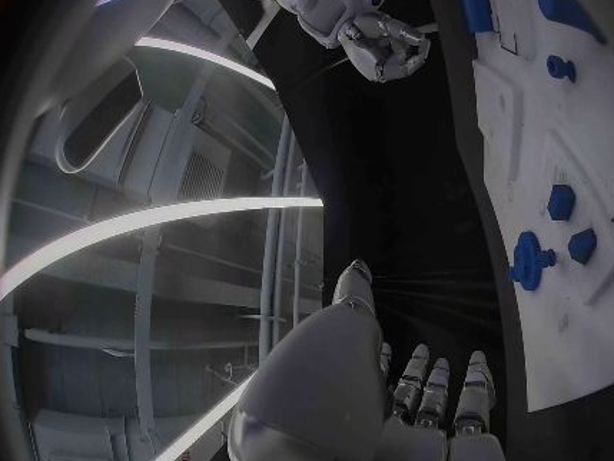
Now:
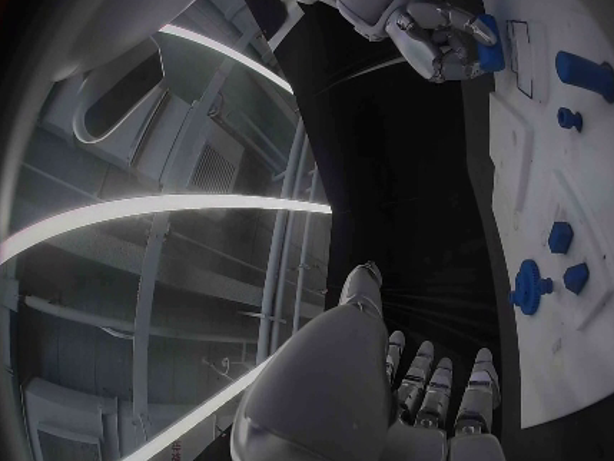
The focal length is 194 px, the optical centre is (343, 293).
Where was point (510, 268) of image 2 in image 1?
[507, 243]
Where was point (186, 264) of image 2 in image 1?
[181, 274]
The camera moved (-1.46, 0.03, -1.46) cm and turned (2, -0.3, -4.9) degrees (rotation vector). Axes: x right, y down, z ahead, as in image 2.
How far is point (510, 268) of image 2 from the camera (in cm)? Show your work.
In image 1: (507, 243)
Lens distortion: too large to triangulate
Estimated depth ≈ 25.1 cm
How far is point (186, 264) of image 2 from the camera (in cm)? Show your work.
In image 1: (181, 274)
Lens distortion: too large to triangulate
Estimated depth ≈ 183.4 cm
